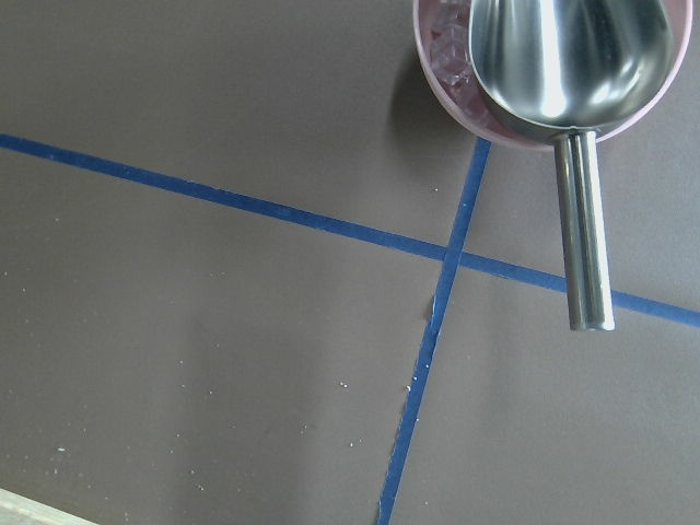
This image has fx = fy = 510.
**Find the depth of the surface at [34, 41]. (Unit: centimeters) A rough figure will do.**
Seen from the camera, the surface at [34, 41] lies at a depth of 35 centimeters.

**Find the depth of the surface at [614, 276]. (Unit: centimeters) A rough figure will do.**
Seen from the camera, the surface at [614, 276] lies at a depth of 34 centimeters.

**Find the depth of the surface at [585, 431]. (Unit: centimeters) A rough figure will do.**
Seen from the camera, the surface at [585, 431] lies at a depth of 35 centimeters.

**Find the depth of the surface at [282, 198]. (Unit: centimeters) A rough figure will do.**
Seen from the camera, the surface at [282, 198] lies at a depth of 35 centimeters.

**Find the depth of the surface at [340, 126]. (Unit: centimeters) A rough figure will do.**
Seen from the camera, the surface at [340, 126] lies at a depth of 35 centimeters.

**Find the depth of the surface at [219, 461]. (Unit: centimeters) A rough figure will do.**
Seen from the camera, the surface at [219, 461] lies at a depth of 35 centimeters.

